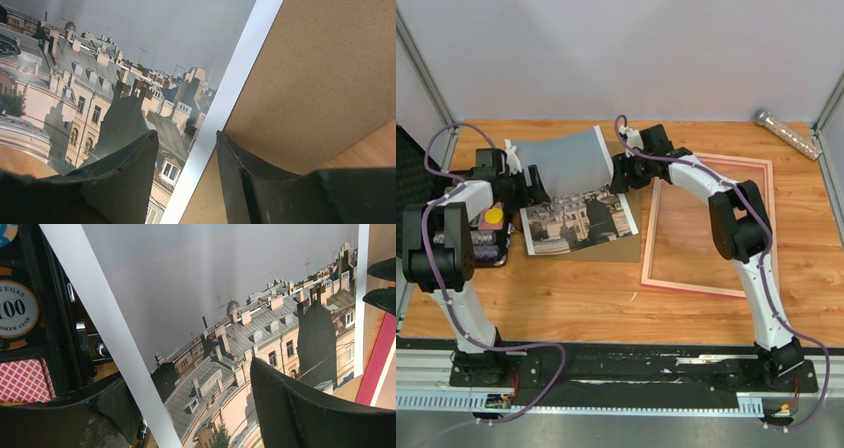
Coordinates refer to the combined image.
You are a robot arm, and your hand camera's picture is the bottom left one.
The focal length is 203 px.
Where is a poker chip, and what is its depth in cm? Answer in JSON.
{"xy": [14, 308], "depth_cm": 10.0}
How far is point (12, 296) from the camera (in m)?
0.099
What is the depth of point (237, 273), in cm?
17.0
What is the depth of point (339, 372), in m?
0.282
